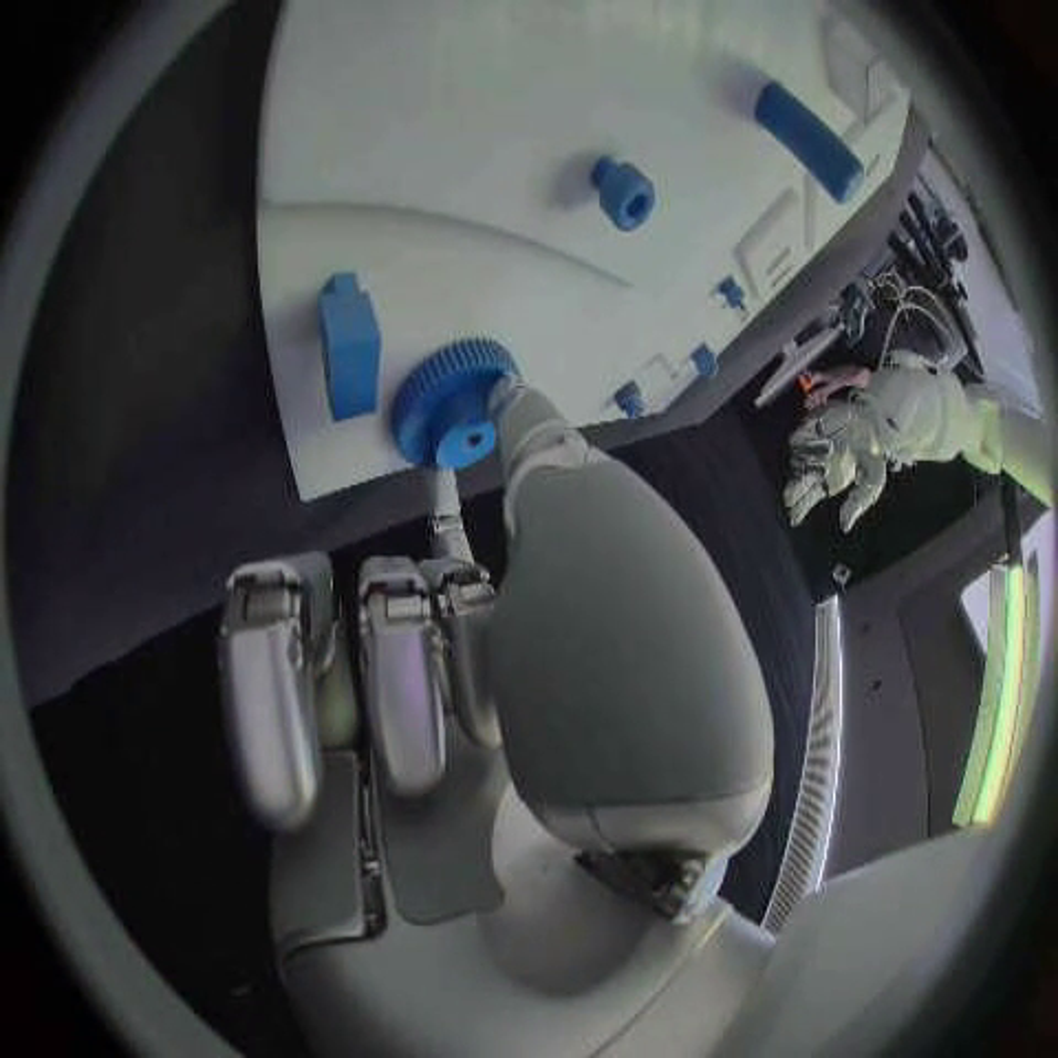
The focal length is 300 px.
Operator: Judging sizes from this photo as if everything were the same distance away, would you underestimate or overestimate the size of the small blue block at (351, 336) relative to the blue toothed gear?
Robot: overestimate
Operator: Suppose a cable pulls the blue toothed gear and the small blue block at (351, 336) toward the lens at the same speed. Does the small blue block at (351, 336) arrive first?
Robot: yes
